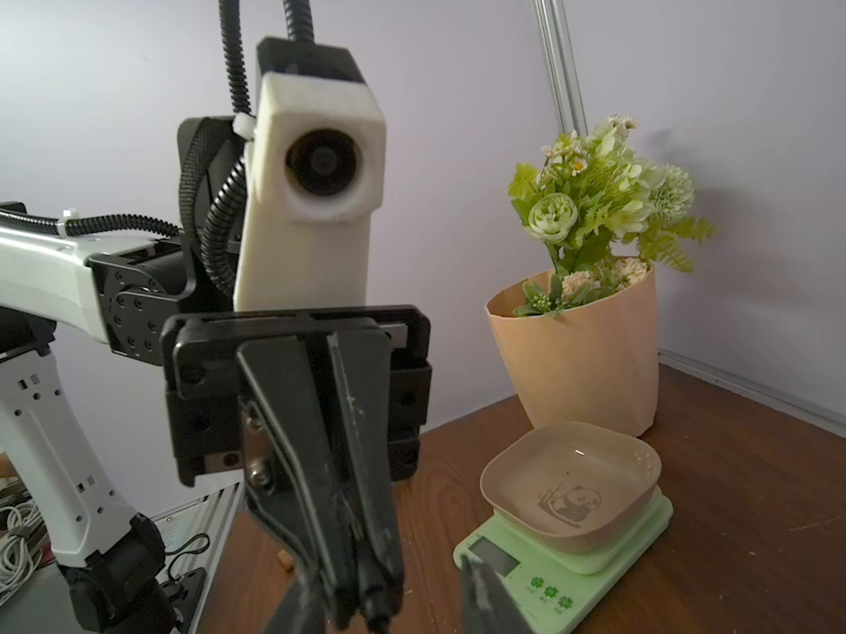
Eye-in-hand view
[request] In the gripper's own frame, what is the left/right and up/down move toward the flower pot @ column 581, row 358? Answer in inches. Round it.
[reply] 9 inches to the right, then 5 inches down
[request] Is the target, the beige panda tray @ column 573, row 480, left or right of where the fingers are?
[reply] right
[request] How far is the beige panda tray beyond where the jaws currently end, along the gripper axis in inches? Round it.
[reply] 11 inches
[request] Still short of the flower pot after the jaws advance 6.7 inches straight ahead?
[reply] yes
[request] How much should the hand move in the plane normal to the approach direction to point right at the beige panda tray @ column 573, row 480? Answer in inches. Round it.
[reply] 8 inches to the right, then 9 inches down
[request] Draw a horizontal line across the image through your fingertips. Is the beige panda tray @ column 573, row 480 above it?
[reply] yes
